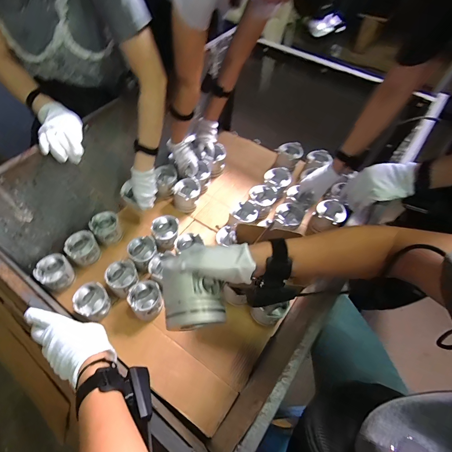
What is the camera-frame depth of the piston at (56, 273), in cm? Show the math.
Edge pixels: (40, 259), (68, 287)
True span across the view: about 12.2 cm
Span in the image = sqrt((68 - 40)^2 + (287 - 259)^2) = 40 px
Focal length: about 270 px
Depth = focal length * true span / span in the image = 270 * 12.2 / 40 = 82.3 cm
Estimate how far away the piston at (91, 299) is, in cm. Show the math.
Edge pixels: (92, 281), (92, 321)
True span across the view: about 11.8 cm
Span in the image = 321 - 281 = 40 px
Depth = focal length * true span / span in the image = 270 * 11.8 / 40 = 79.7 cm
